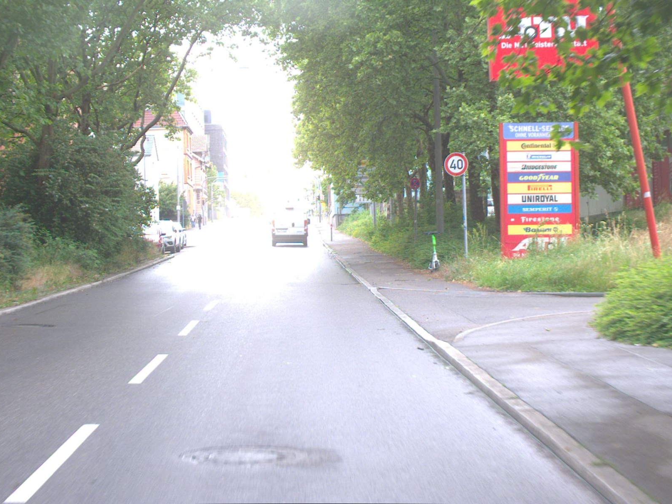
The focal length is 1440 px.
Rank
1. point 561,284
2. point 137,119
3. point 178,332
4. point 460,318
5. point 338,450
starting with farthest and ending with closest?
point 137,119, point 561,284, point 460,318, point 178,332, point 338,450

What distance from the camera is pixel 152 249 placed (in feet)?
164

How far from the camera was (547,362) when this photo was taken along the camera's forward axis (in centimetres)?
1496

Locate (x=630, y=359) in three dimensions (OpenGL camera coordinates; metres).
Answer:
(3.00, -1.09, -14.75)

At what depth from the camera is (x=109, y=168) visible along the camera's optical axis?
38986 millimetres

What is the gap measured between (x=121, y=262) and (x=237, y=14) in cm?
1617

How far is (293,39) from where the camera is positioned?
5673 centimetres

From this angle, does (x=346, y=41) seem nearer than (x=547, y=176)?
No

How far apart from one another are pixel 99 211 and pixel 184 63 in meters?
17.8

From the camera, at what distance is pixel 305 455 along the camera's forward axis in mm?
9591

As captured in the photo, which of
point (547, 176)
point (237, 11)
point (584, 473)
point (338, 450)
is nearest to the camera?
point (584, 473)

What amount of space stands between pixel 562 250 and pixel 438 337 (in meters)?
15.0

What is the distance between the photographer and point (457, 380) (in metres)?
14.4

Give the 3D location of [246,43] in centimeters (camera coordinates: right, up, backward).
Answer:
(-361, 836, -5807)

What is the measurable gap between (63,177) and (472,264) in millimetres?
11551

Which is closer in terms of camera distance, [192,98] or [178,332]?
[178,332]

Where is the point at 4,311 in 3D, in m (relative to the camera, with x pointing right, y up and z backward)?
(-5.42, -0.96, -23.49)

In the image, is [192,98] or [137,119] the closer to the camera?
[137,119]

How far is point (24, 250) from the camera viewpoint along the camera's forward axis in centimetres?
2812

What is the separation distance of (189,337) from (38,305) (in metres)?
7.27

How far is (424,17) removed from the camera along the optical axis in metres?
42.8

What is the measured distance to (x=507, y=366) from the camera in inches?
579

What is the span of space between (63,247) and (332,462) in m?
27.0
